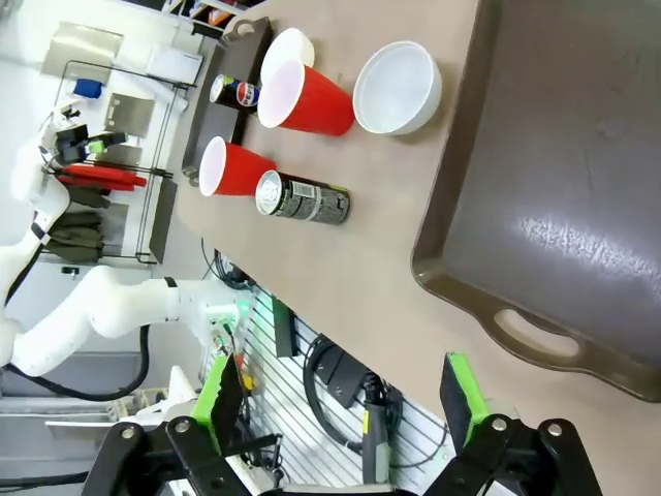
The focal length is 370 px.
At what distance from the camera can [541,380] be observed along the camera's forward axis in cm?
28.8

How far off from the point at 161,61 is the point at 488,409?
3.87 m

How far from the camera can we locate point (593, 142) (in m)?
0.26

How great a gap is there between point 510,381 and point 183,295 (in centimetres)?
77.2

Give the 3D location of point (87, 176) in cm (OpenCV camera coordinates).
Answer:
(-242.3, -79.3, 310.6)

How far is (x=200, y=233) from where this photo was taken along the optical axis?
2.773 feet

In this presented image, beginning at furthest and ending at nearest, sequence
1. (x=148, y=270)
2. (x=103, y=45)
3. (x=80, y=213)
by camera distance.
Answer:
(x=148, y=270) > (x=80, y=213) > (x=103, y=45)

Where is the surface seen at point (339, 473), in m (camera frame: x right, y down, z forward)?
(0.015, 0.428, 0.652)

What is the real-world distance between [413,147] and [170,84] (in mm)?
3699

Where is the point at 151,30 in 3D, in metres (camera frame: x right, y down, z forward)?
(-1.764, -2.208, 2.894)

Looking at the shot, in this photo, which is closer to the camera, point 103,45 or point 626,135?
point 626,135

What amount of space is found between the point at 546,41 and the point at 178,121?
12.628 ft

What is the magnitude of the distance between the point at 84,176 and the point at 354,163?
365.1 cm

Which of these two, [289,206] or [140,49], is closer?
[289,206]

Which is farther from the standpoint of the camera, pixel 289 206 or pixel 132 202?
pixel 132 202

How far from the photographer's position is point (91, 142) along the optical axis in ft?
2.25

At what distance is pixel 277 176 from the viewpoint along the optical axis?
0.41 metres

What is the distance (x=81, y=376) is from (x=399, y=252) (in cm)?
444.5

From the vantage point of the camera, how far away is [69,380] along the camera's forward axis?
3.32m

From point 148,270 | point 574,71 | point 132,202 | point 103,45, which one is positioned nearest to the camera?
point 574,71

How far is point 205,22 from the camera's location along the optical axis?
270.8cm

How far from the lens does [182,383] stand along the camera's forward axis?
111.4cm

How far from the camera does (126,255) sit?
3.70 metres
